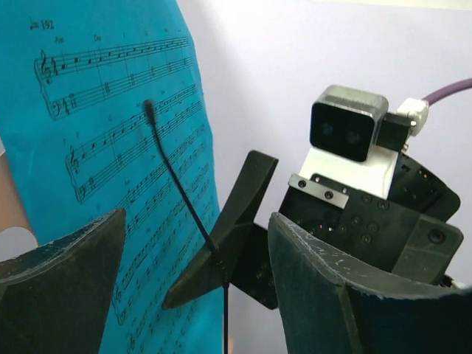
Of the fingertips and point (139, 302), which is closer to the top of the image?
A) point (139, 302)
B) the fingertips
B
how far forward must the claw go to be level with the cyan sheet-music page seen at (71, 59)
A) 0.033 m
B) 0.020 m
A
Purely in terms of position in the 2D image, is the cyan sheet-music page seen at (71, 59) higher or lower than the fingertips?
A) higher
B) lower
A
